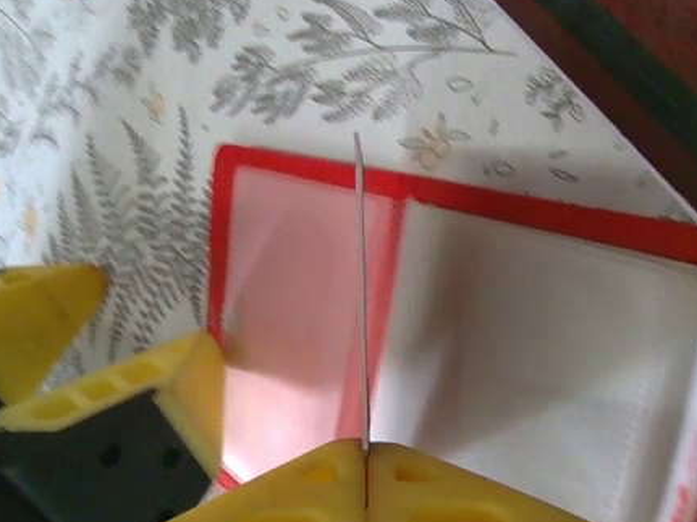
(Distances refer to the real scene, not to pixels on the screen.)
As the crow flies, the point at 476,506 to the point at 151,294 is 0.190 m.
Measured in 3D, the distance from the point at 282,484 to the point at 2,231 is 0.325 m.
The estimated distance from the point at 667,335 to the point at 418,78 is 0.081 m.
